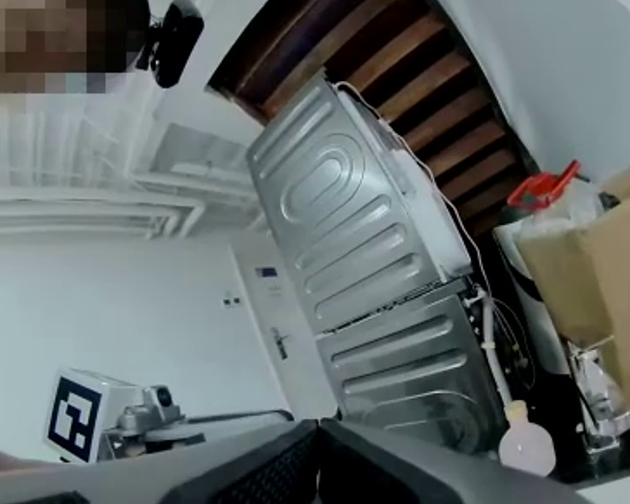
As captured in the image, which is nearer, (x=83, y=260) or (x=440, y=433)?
(x=440, y=433)

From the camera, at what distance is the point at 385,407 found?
68.5 cm

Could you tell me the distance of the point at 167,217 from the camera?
79.68 inches

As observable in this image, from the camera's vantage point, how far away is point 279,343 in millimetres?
2382

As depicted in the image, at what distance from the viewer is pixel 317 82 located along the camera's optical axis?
2.786ft

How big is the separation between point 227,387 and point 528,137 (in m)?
2.998

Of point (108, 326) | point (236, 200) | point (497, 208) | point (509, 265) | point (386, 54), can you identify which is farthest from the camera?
point (236, 200)

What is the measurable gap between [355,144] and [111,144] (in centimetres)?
175.0

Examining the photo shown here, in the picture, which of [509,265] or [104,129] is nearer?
[509,265]

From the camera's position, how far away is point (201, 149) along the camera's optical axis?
192.1cm

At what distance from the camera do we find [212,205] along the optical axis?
8.072 ft

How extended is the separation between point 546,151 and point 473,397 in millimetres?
1820

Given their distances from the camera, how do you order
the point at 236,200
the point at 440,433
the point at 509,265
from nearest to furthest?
the point at 440,433
the point at 509,265
the point at 236,200

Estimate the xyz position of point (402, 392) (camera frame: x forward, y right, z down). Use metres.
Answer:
(0.654, 0.249, 0.395)

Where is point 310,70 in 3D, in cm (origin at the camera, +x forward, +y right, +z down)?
(139.6, -3.1, -106.5)

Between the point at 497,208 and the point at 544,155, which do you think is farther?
the point at 497,208

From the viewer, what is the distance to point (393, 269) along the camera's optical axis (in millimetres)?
686

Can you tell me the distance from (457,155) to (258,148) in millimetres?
1432

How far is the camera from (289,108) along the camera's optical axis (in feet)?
3.035

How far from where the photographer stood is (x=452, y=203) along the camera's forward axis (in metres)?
1.986

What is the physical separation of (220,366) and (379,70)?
7.629ft

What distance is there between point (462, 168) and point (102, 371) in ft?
9.557

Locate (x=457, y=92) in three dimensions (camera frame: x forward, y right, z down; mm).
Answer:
(1466, 910, -1063)
